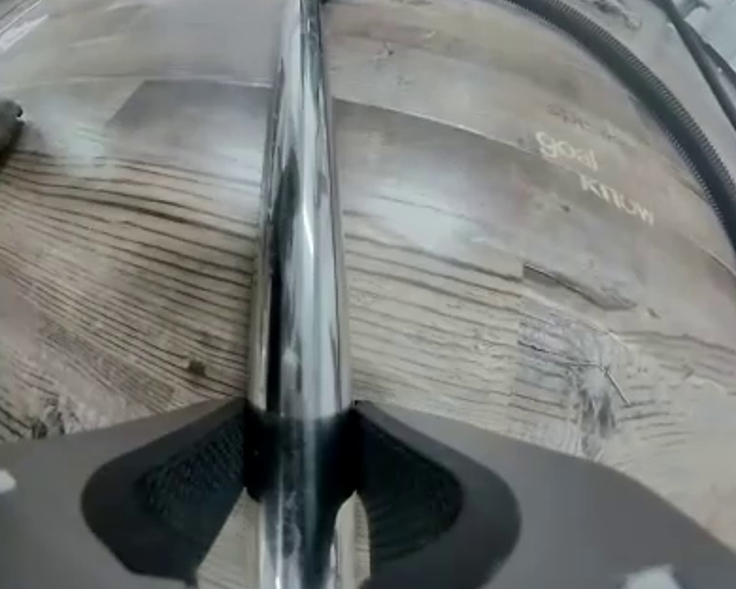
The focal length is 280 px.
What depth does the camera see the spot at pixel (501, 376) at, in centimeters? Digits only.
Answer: 13.2
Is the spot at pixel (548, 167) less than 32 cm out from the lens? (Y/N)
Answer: Y
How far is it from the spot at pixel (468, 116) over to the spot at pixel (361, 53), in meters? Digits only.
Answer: 0.102
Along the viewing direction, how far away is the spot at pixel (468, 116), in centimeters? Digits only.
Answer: 17.9
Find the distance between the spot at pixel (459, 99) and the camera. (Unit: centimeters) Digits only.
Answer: 18.4
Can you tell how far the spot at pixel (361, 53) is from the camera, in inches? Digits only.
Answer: 7.4
